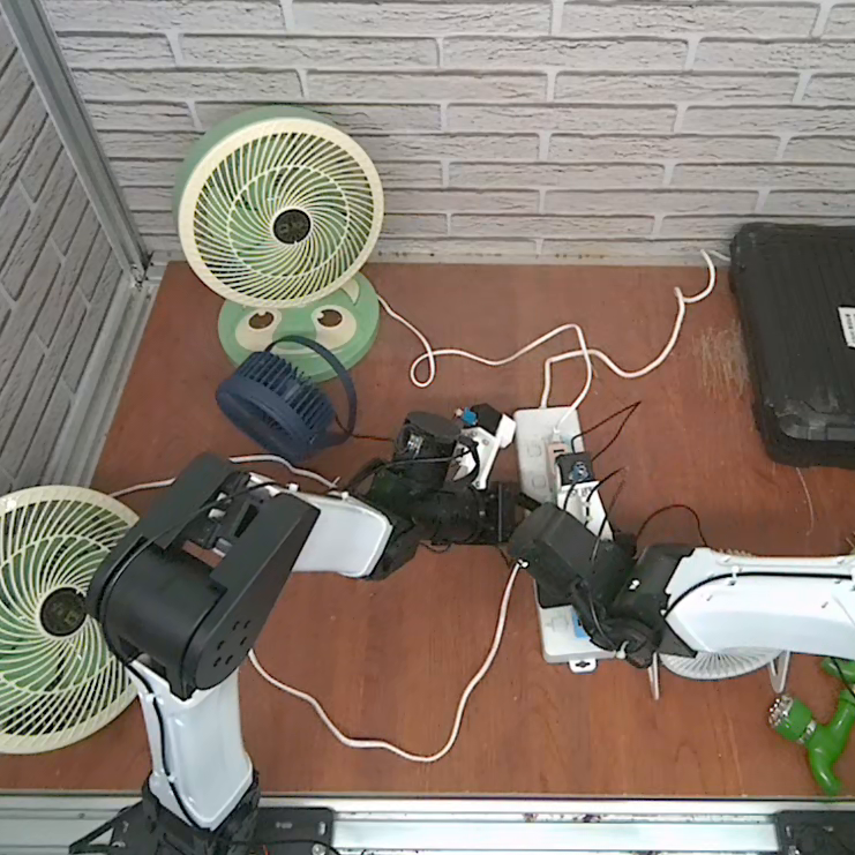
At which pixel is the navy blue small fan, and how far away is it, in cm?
(275, 407), 92.3 cm
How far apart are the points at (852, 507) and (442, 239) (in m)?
0.658
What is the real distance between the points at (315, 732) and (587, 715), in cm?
27.0
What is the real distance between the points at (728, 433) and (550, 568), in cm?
43.0
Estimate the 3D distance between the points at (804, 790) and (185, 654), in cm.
62.1
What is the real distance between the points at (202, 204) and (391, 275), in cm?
36.9
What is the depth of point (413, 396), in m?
1.078
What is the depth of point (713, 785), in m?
0.798
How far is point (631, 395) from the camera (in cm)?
108.0
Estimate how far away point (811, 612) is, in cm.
52.9
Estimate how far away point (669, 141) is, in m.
1.111
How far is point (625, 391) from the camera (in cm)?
108.4
